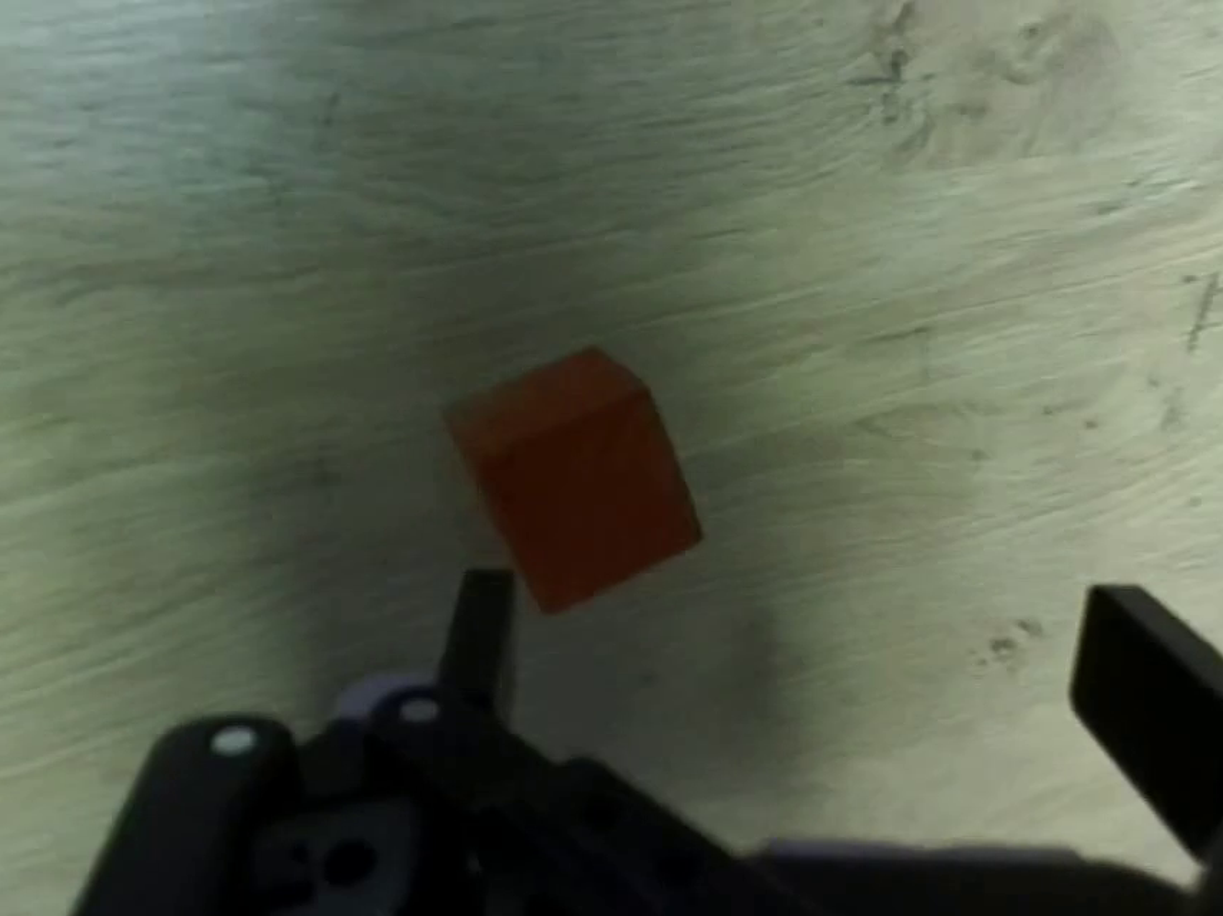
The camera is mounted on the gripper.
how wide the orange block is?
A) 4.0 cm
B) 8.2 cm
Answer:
A) 4.0 cm
